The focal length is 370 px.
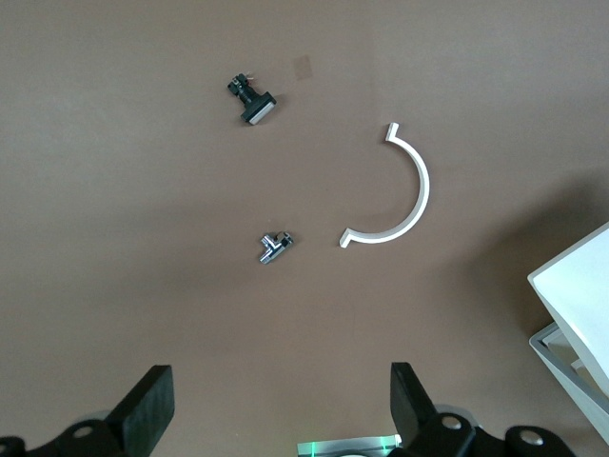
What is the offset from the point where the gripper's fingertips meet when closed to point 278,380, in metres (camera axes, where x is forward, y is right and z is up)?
(0.481, -0.041, -0.196)

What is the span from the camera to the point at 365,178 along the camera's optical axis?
21.70 inches

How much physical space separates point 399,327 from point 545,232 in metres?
0.27

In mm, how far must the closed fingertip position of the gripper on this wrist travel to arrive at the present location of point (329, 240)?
418

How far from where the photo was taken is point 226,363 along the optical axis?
2.093 feet

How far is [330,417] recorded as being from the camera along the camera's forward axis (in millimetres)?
664

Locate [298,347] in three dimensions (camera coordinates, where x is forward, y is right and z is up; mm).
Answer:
(628, -16, -194)

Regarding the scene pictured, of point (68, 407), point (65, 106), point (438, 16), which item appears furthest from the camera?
point (68, 407)

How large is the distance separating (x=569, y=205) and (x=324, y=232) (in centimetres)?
37.6

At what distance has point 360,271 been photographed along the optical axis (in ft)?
1.94

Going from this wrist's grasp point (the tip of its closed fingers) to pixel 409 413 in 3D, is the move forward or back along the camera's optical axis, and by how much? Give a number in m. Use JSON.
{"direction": "back", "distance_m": 0.044}

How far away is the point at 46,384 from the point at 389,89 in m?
0.76

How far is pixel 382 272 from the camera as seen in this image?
59.1cm

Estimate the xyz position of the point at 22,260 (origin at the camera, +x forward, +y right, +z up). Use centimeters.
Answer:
(59.3, -46.3, -4.5)

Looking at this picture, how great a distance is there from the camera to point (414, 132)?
53.4 cm

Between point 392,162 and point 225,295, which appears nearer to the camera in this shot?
point 392,162

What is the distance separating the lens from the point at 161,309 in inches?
24.11

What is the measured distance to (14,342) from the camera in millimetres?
632

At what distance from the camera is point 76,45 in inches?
20.03

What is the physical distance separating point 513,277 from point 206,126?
0.53 m

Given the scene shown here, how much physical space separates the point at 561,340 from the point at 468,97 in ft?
1.35

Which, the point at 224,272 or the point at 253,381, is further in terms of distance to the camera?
the point at 253,381

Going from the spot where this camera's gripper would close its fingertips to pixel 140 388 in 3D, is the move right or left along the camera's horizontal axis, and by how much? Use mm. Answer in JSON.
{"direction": "left", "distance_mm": 48}

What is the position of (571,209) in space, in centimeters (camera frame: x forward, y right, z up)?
(56.0, 40.4, 3.5)

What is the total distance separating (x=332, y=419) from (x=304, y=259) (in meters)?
0.31

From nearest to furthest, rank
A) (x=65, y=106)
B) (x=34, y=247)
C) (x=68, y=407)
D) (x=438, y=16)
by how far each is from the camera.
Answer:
(x=438, y=16), (x=65, y=106), (x=34, y=247), (x=68, y=407)
